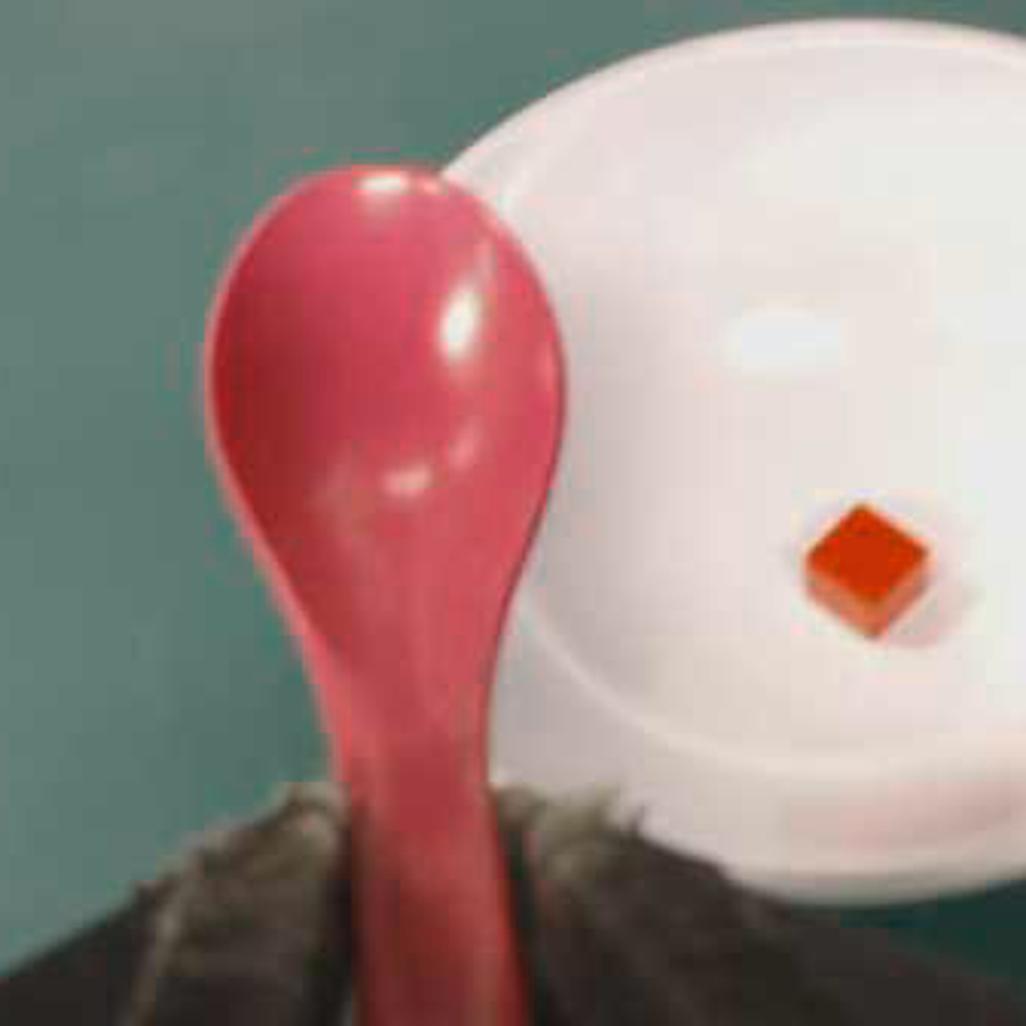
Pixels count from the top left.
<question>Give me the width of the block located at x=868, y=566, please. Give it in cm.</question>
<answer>1.8 centimeters</answer>
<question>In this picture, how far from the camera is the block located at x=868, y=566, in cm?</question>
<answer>32.6 centimeters</answer>
